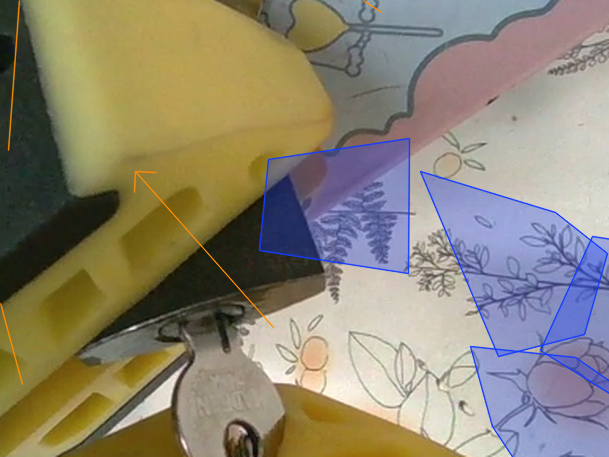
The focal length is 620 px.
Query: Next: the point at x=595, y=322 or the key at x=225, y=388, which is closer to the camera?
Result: The key at x=225, y=388.
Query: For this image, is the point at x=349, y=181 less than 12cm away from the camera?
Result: Yes.
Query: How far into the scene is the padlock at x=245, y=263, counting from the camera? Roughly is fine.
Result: 7cm.
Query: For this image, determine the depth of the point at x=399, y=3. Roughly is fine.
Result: 9cm.
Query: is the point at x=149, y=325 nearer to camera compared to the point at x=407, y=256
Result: Yes.
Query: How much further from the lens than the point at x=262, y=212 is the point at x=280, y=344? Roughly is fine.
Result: 12cm.
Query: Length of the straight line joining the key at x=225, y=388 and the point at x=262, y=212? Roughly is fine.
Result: 2cm.
